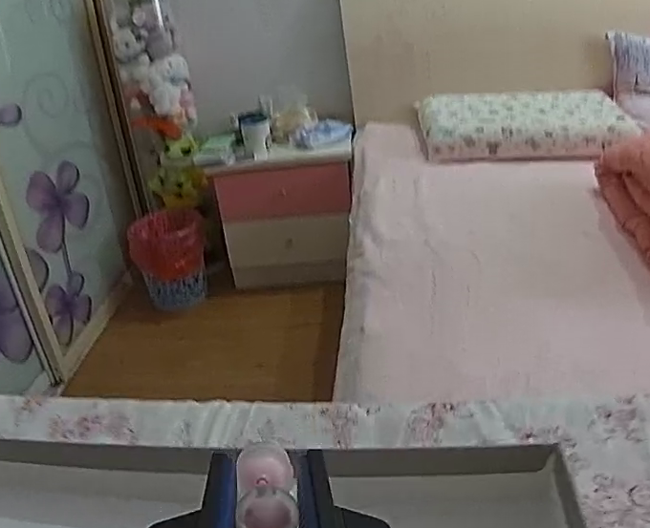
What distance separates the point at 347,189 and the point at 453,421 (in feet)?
5.083

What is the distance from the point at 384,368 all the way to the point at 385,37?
1370 millimetres

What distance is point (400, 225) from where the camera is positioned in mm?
1265

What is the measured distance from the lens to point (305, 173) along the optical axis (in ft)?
5.894

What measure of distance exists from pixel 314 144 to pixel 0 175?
0.942 meters

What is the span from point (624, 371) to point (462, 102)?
3.937 ft

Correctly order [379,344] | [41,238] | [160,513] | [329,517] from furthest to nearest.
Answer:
1. [41,238]
2. [379,344]
3. [160,513]
4. [329,517]

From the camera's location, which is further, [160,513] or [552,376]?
[552,376]

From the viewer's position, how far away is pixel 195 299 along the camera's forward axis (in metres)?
1.926

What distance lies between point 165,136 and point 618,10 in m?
1.638

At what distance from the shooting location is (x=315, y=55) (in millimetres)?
1977

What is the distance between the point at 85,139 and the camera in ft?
6.062

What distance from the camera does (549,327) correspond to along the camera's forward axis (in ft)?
2.869

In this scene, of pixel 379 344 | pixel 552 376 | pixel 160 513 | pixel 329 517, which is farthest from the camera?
pixel 379 344

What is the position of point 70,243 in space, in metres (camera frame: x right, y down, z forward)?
(-0.786, -0.074, 1.714)

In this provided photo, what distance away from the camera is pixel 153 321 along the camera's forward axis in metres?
1.877

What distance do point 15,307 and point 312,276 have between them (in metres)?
0.941

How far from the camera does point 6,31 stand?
4.604 ft

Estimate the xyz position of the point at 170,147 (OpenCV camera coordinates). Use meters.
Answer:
(-0.519, -0.405, 1.944)

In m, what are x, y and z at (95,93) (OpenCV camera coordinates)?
(-0.799, -0.625, 1.925)

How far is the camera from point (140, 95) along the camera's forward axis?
6.181 ft

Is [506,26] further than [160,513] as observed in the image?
Yes

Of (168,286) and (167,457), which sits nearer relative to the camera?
(167,457)
